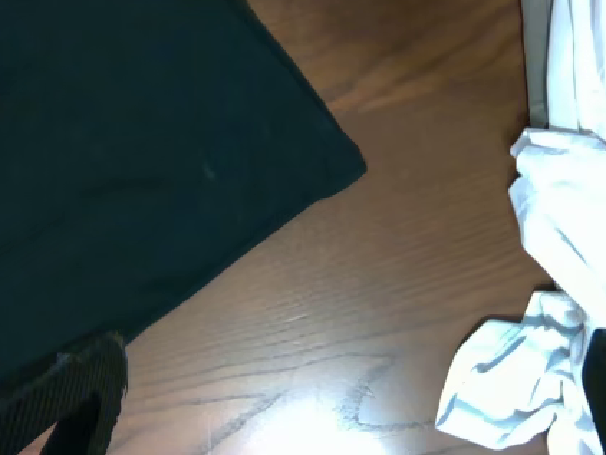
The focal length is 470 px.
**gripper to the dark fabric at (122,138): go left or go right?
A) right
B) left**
B) left

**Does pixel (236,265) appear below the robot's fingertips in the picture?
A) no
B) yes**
A) no

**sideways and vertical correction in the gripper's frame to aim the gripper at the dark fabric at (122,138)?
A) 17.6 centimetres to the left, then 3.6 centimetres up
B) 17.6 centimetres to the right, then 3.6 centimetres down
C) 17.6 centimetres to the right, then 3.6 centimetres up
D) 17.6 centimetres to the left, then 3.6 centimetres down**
D) 17.6 centimetres to the left, then 3.6 centimetres down

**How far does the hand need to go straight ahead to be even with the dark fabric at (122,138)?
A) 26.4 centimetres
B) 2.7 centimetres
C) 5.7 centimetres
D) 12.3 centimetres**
A) 26.4 centimetres

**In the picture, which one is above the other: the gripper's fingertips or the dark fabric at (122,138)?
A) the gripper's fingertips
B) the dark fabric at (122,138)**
B) the dark fabric at (122,138)

